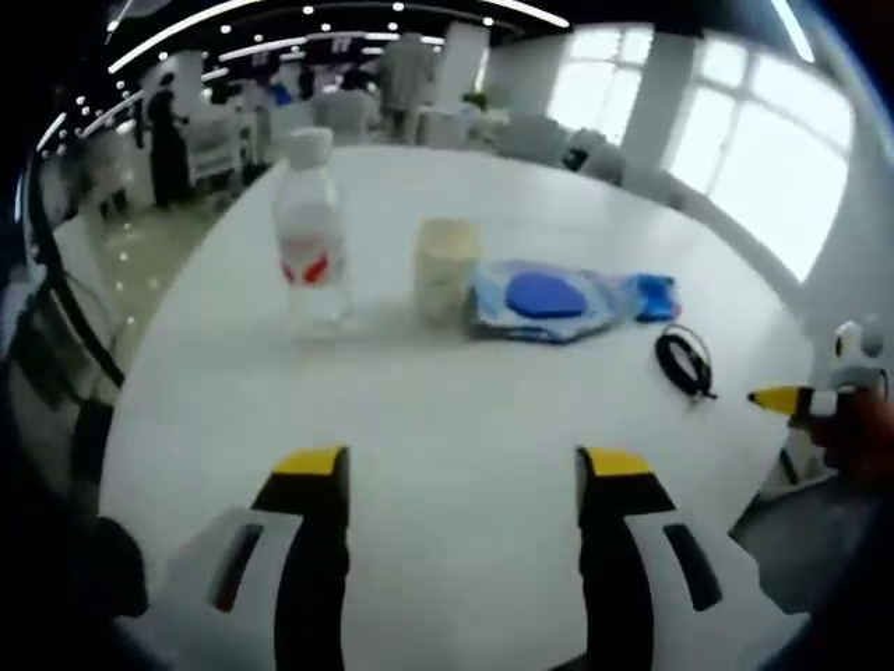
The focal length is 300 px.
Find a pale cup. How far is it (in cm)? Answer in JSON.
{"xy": [447, 270], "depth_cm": 24.5}
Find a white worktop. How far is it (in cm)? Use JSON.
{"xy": [419, 406], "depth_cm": 22.1}
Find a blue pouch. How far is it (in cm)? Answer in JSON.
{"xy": [552, 298], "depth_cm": 33.3}
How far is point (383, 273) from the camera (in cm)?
33.1
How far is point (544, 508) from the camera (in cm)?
17.6
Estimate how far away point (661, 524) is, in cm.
5.0
